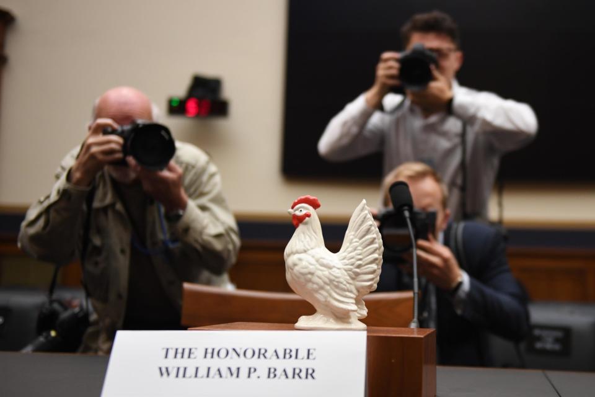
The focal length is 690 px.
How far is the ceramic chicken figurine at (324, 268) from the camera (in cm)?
83.7
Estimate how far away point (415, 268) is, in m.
1.045
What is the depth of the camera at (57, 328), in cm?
151.4
